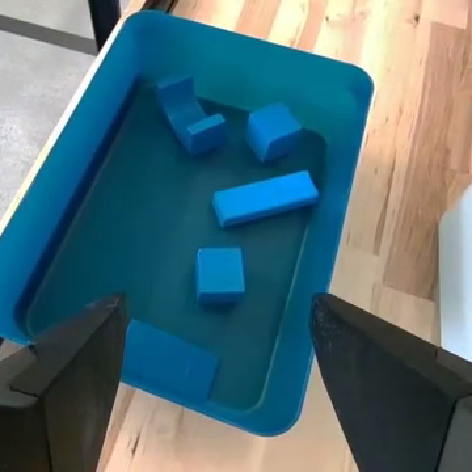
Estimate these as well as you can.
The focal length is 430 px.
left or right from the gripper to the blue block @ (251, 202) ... right
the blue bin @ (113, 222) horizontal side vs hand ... left
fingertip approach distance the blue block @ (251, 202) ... 0.204 m
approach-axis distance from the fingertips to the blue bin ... 0.207 m
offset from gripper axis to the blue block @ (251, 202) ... right 0.035 m and down 0.025 m
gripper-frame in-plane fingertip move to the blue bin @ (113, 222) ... left 0.067 m and down 0.041 m
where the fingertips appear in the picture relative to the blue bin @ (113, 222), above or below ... below
